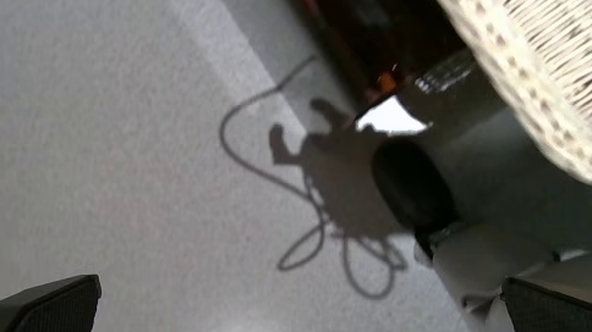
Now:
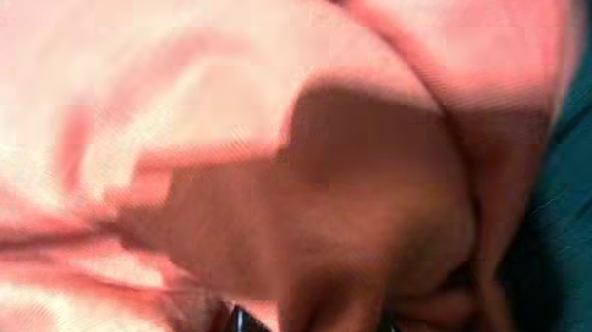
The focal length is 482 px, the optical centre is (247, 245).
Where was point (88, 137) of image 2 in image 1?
out of view
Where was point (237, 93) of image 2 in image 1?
out of view
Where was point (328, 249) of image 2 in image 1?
out of view
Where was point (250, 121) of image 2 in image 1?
out of view
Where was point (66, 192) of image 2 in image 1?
out of view
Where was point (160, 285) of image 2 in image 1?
out of view
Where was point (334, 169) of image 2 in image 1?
out of view
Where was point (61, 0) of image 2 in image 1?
out of view
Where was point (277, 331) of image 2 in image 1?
out of view
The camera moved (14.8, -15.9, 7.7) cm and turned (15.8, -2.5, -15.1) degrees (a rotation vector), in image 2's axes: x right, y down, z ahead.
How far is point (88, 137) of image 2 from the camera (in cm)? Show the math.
Same point in image 1: out of view, so can't triangulate
Depth by eye ≈ 10.5 cm
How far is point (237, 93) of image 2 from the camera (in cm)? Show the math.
Same point in image 1: out of view, so can't triangulate
Depth by eye ≈ 10.1 cm
